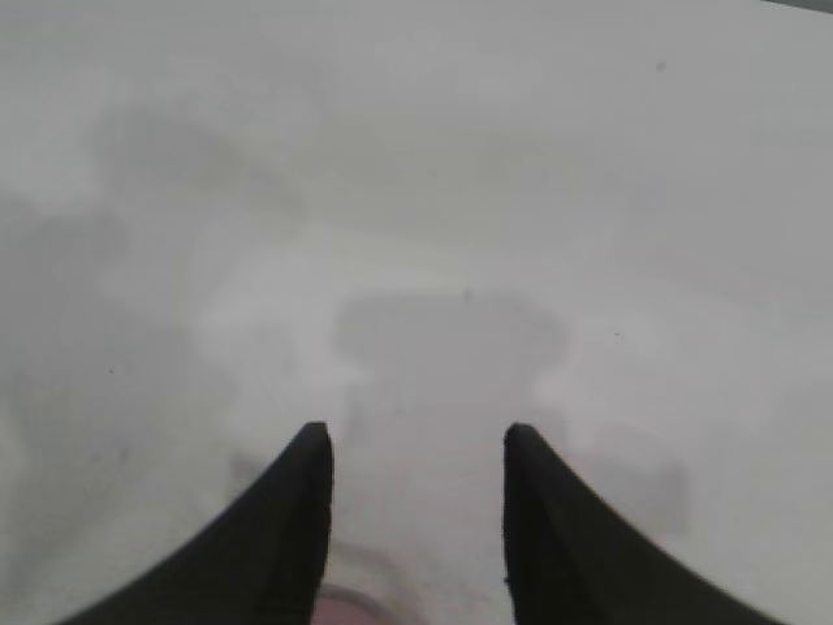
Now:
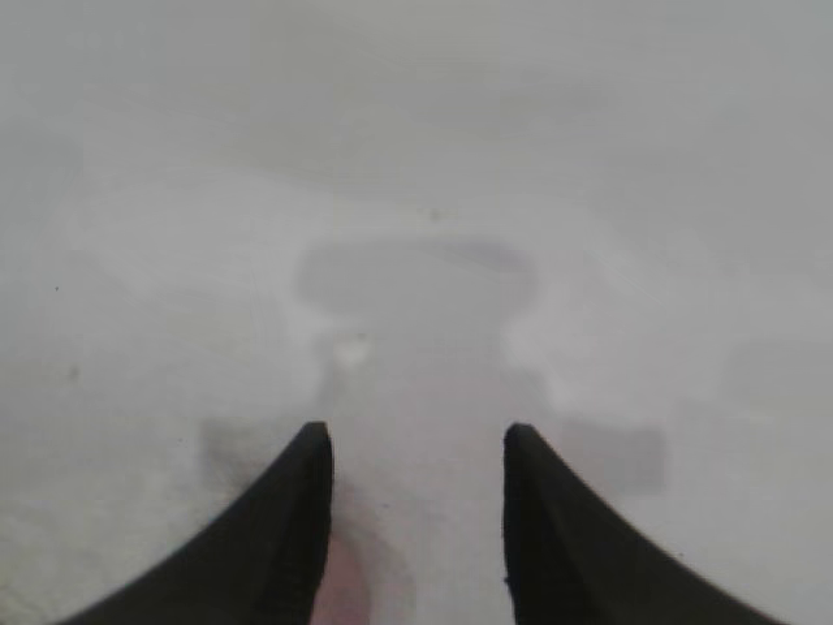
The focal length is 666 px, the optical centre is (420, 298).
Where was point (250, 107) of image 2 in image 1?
[295, 196]
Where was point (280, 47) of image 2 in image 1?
[323, 141]
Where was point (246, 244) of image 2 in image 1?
[291, 324]
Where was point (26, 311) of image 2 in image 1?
[85, 393]
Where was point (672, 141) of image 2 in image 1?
[700, 216]
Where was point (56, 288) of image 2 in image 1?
[114, 370]
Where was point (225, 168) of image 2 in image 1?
[272, 253]
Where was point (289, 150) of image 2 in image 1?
[332, 235]
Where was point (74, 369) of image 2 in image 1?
[129, 447]
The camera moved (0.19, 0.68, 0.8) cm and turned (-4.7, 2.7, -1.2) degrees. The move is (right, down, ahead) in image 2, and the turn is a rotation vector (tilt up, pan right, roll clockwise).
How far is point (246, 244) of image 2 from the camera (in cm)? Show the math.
Match in image 1: (291, 324)
Lens distortion: small
Without the rotation = (291, 324) rotated by (4.7, -2.7, 1.2) degrees = (258, 266)
Parallax in y = 266 - 244 = 22 px
Pixels from centre = 266 - 298 = -32 px
Depth = (focal length * move down - pixels from centre * move ahead) / parallax = (666 * 0.68 - (-32) * 0.8) / 22 = (452.88 - (-25.6)) / 22 = 478.48 / 22 = 21.7 cm
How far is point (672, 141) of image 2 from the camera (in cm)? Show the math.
Match in image 1: (700, 216)
Lens distortion: small
Without the rotation = (700, 216) rotated by (4.7, -2.7, 1.2) degrees = (669, 167)
Parallax in y = 167 - 141 = 26 px
Pixels from centre = 167 - 298 = -131 px
Depth = (focal length * move down - pixels from centre * move ahead) / parallax = (666 * 0.68 - (-131) * 0.8) / 26 = (452.88 - (-104.8)) / 26 = 557.68 / 26 = 21.4 cm
